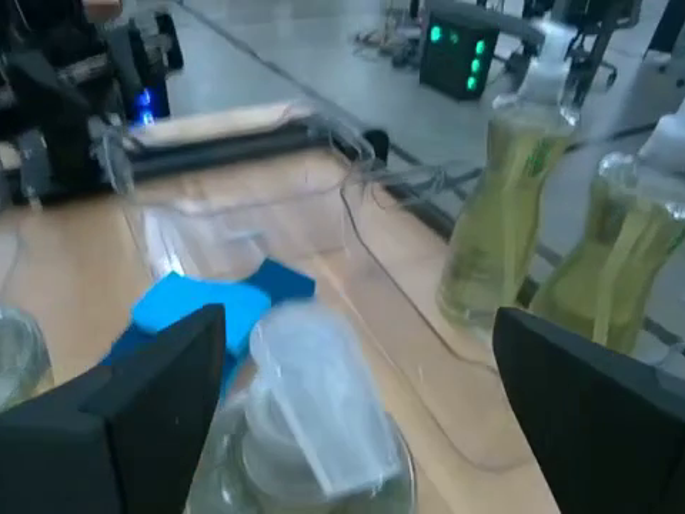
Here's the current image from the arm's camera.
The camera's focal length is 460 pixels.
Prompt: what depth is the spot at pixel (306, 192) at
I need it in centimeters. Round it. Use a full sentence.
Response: From the viewpoint of this photo, the spot at pixel (306, 192) is 61 cm away.

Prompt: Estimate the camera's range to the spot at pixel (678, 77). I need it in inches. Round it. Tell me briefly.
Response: The spot at pixel (678, 77) sits 158 in from the camera.

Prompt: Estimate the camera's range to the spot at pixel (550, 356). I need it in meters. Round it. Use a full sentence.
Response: The camera sees the spot at pixel (550, 356) at a depth of 0.09 m.

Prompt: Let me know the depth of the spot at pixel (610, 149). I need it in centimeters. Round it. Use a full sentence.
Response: The range from the camera to the spot at pixel (610, 149) is 293 cm.

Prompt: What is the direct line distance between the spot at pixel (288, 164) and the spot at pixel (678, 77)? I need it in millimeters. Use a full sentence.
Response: The direct distance between the spot at pixel (288, 164) and the spot at pixel (678, 77) works out to 4636 mm.

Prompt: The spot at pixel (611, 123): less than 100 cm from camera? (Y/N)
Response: N

